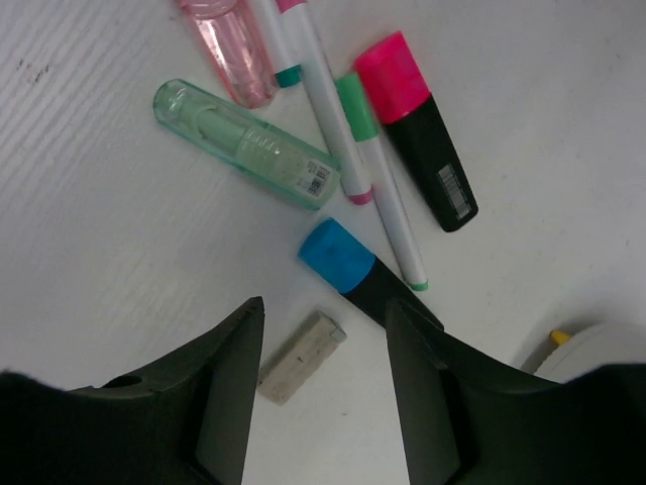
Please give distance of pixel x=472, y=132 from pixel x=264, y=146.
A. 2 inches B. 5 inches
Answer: B
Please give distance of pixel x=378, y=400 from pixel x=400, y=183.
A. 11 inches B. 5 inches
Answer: B
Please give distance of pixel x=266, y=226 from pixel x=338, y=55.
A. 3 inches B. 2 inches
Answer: A
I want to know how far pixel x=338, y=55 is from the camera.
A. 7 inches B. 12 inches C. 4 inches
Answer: A
